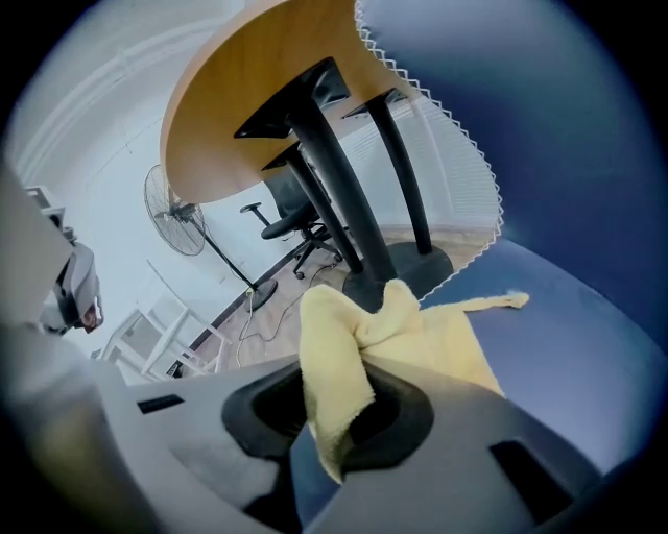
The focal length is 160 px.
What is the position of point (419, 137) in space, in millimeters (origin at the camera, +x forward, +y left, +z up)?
(605, -433, 697)

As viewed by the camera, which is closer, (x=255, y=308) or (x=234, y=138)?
(x=234, y=138)

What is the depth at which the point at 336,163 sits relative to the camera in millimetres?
302

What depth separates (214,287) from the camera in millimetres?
1318

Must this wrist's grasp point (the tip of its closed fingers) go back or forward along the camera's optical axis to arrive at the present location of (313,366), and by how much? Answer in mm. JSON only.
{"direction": "back", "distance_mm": 26}

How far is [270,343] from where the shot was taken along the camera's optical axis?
0.821 metres

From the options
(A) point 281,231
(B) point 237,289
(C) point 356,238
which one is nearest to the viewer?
(C) point 356,238

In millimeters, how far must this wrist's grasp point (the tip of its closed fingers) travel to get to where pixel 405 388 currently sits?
63

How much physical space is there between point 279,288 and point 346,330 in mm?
1307

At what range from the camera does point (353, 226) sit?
39.1 cm

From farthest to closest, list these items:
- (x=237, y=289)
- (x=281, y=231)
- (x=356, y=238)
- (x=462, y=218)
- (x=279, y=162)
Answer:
(x=237, y=289)
(x=281, y=231)
(x=462, y=218)
(x=279, y=162)
(x=356, y=238)

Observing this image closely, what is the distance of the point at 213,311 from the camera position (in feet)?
4.384

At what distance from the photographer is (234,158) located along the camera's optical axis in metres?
0.317

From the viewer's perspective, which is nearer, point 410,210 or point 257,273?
point 410,210

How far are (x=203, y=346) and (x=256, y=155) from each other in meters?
1.763

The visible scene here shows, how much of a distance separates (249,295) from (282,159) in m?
1.275

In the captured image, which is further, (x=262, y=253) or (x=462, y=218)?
(x=262, y=253)

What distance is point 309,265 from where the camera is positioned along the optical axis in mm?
1350

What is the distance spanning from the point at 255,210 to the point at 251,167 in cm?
81.8

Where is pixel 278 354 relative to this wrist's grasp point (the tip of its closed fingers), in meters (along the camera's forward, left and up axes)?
(0.626, 0.286, -0.369)

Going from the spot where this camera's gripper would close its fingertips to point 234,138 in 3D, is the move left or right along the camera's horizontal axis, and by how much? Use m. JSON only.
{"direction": "left", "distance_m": 0.204}

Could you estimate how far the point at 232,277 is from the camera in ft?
4.623

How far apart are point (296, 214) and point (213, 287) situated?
3.668 feet

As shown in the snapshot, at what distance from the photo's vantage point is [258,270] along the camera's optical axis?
154.3 cm

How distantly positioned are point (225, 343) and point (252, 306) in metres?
0.378

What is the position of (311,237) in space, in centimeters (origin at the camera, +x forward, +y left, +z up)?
(126.8, 19.3, 28.8)

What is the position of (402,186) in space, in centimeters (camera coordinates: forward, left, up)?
(58.1, -28.2, 36.1)
